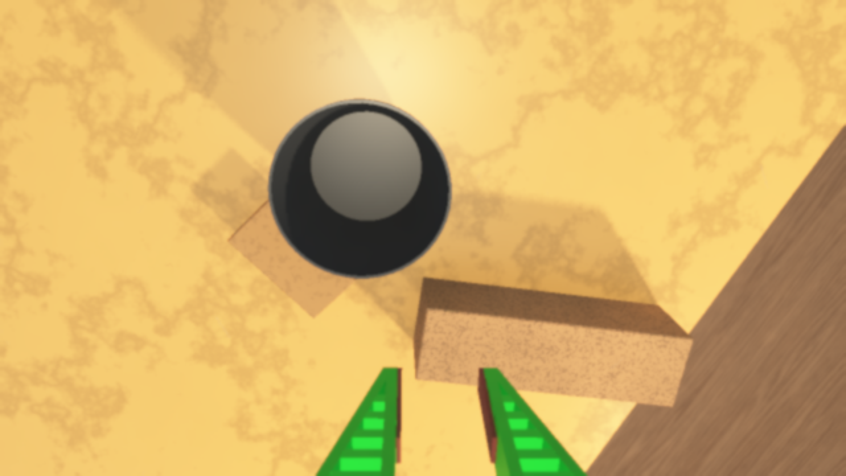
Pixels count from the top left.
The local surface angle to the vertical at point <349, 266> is 4 degrees.
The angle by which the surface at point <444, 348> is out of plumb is 90 degrees.
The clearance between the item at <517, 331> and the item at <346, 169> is 3 centimetres.
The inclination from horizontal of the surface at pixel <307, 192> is 76 degrees.
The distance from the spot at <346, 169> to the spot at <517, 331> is 13 centimetres.
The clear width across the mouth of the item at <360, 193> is 8 centimetres.
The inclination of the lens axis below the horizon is 72 degrees.
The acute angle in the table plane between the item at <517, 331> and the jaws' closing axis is 7 degrees.
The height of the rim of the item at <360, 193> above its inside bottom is 6 centimetres.
